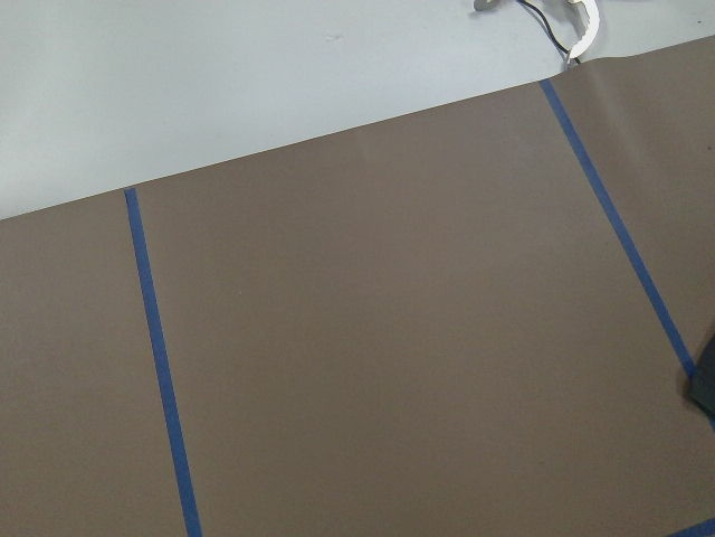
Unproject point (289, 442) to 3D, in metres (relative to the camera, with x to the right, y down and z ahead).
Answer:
(-0.052, 0.130, 0.395)

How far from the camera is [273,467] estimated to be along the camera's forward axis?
389 millimetres

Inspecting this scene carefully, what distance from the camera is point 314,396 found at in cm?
40.6

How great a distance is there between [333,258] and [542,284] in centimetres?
17.8

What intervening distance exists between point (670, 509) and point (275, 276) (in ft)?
1.154

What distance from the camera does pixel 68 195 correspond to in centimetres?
56.9

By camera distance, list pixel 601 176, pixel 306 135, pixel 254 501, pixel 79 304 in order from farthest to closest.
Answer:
1. pixel 306 135
2. pixel 601 176
3. pixel 79 304
4. pixel 254 501

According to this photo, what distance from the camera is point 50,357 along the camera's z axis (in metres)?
0.413

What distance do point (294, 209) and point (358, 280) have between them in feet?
0.281

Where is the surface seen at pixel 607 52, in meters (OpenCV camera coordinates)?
(0.312, -0.275, 0.650)

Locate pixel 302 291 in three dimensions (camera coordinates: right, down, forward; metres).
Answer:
(-0.047, 0.017, 0.434)

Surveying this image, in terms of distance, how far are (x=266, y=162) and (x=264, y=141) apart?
13.7 centimetres

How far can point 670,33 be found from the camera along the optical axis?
2.168ft

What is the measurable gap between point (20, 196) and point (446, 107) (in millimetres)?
464

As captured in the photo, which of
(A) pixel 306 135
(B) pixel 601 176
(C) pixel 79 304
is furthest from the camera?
(A) pixel 306 135

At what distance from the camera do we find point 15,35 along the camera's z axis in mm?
637

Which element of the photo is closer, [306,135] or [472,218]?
[472,218]

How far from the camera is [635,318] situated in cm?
43.1

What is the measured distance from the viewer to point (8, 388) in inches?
15.94

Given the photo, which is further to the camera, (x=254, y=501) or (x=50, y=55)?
(x=50, y=55)

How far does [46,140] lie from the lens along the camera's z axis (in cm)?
59.1

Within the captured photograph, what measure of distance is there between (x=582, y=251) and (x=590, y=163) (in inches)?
3.45

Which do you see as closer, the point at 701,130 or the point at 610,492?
the point at 610,492
